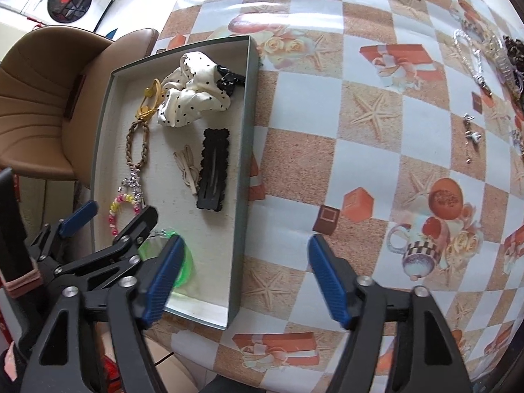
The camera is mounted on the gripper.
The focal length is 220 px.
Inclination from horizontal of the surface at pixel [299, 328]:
0 degrees
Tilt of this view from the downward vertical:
13 degrees
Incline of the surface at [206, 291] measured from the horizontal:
2 degrees
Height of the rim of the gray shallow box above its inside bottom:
2.8 centimetres
